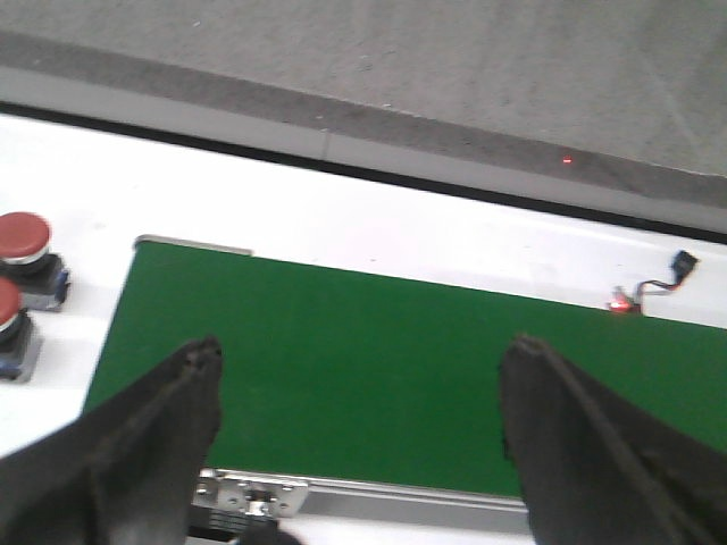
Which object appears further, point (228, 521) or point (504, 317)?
point (504, 317)

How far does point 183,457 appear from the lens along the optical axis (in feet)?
0.32

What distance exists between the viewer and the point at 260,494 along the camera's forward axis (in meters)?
0.32

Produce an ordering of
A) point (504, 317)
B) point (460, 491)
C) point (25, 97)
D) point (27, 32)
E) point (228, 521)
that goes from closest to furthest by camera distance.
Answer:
point (228, 521) → point (460, 491) → point (504, 317) → point (27, 32) → point (25, 97)

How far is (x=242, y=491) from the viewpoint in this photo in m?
0.32

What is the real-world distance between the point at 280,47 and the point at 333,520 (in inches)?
15.99

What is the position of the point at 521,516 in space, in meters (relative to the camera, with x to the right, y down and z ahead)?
(0.112, 0.191, 0.399)

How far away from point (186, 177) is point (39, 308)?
0.575 feet

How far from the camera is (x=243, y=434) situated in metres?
0.32

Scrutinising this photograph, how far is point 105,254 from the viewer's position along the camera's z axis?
44.8 centimetres

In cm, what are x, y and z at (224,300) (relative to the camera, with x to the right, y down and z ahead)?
(-9.3, 3.5, 37.1)

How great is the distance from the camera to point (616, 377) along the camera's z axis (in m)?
0.40

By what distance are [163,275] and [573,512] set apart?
32.9 centimetres

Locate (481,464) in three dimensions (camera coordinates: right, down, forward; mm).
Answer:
(71, 132, 340)

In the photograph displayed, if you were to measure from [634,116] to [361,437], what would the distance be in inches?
18.39

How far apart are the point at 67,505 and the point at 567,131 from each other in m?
0.56

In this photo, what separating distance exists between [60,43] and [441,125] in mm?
332

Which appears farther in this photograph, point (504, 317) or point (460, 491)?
point (504, 317)

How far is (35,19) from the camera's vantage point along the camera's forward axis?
46.9 cm

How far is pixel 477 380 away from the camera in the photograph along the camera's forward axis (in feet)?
1.23

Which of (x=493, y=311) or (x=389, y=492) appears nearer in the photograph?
(x=389, y=492)

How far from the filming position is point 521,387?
11.1 centimetres

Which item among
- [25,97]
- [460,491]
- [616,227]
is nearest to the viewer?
[460,491]
